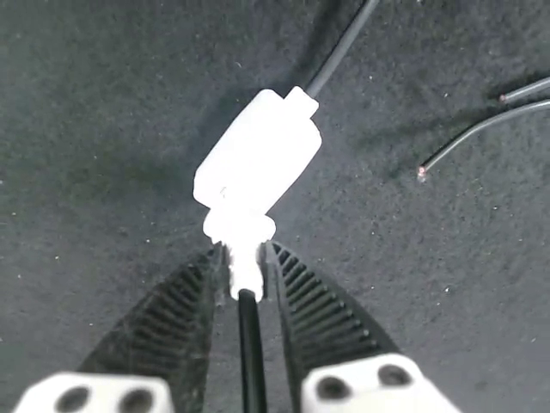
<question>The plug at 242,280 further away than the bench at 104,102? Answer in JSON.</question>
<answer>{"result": false}</answer>
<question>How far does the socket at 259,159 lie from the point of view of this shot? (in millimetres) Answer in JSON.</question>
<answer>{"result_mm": 143}</answer>
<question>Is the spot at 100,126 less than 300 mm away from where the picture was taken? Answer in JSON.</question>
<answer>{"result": true}</answer>
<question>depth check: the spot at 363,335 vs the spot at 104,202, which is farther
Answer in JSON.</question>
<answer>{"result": "spot at 104,202"}</answer>
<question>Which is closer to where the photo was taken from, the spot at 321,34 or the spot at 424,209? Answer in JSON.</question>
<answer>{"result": "spot at 321,34"}</answer>
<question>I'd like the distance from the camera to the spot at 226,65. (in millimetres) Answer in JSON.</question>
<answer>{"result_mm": 142}</answer>
